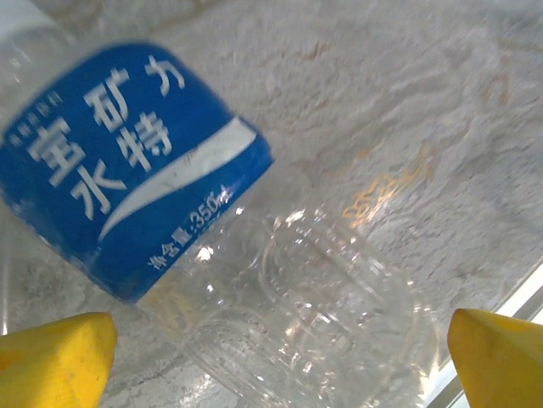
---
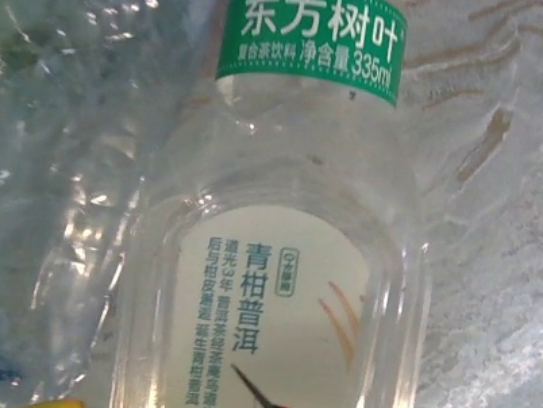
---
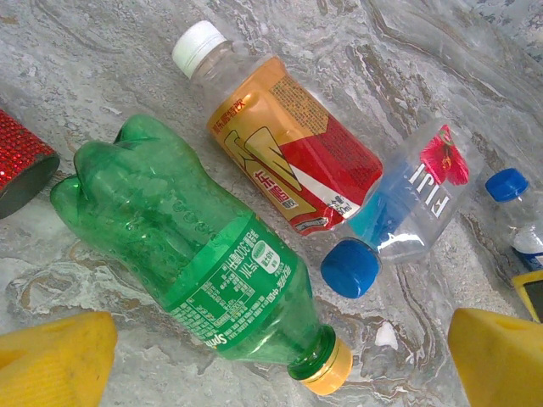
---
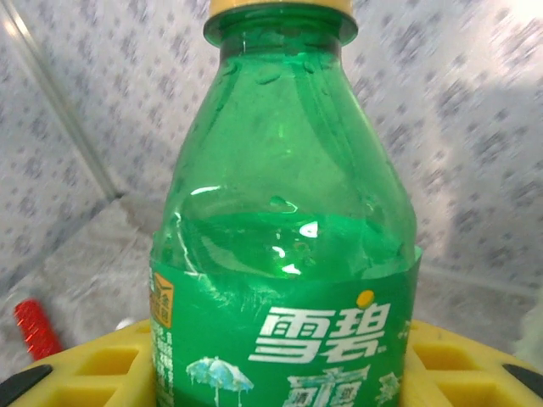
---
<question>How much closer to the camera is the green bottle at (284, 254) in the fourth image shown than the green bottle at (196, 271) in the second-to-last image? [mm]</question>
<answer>74 millimetres.</answer>
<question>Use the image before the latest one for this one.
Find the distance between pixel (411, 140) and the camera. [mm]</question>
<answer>~256 millimetres.</answer>
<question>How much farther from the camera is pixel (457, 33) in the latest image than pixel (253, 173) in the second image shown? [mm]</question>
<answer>275 millimetres.</answer>
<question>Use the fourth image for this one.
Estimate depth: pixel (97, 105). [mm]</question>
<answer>~716 millimetres.</answer>
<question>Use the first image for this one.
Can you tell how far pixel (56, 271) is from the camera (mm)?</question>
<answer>~127 millimetres.</answer>
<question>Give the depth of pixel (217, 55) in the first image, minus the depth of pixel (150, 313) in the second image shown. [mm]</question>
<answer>43 millimetres.</answer>
